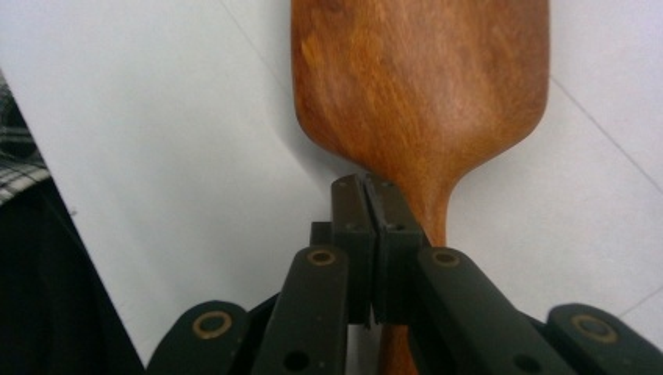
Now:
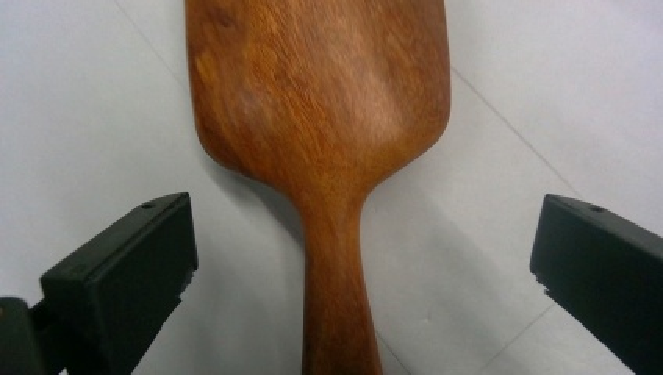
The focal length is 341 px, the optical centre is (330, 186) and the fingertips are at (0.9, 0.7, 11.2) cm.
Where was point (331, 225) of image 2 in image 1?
[423, 207]
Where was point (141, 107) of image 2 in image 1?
[232, 87]
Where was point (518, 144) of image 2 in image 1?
[604, 143]
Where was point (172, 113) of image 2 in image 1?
[261, 94]
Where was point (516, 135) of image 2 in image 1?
[603, 133]
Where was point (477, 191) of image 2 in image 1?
[558, 187]
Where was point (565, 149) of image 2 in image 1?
[655, 150]
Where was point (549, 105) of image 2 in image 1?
[642, 104]
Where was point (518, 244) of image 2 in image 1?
[599, 243]
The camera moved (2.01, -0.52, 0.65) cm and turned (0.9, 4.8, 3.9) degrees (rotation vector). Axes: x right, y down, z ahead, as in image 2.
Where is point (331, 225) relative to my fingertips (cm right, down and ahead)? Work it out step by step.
Same point in image 1: (423, 207)
Lens distortion: small
Without the rotation = (423, 207) rotated by (-0.9, -4.8, -3.9) degrees = (394, 207)
Shift in x = 394 - 331 = 63 px
Pixels from centre = 394 - 330 = 64 px
Depth = (focal length · move right - pixels from centre · move ahead) / shift = (341 · 2.01 - 64 · 0.65) / 63 = (685.41 - 41.6) / 63 = 643.81 / 63 = 10.2 cm
Right of the camera = (x - centre x) · depth / focal length = (331 - 330) · 10.2 / 341 = 0.0 cm
Down from the camera = (y - centre y) · depth / focal length = (225 - 186) · 10.2 / 341 = 1.2 cm
From the fingertips = (right, down, depth) - fingertips = (0.0, 1.2, 10.2) - (0.9, 0.7, 11.2) = (-0.9, 0.5, -1.0) cm
Would closing now pinch that exact spot? yes
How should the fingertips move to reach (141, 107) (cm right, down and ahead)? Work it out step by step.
Same point in image 1: (232, 87)
Lens distortion: small
Without the rotation = (232, 87) rotated by (-0.9, -4.8, -3.9) degrees = (194, 98)
Shift in x = 194 - 141 = 53 px
Pixels from centre = 194 - 330 = -136 px
Depth = (focal length · move right - pixels from centre · move ahead) / shift = (341 · 2.01 - (-136) · 0.65) / 53 = (685.41 - (-88.4)) / 53 = 773.81 / 53 = 14.6 cm
Right of the camera ≈ -8.2 cm
Down from the camera ≈ -3.5 cm
From the fingertips = (right, down, depth) - fingertips = (-8.2, -3.5, 14.6) - (0.9, 0.7, 11.2) = (-9.1, -4.2, 3.4) cm
Would closing now pinch that exact spot? no
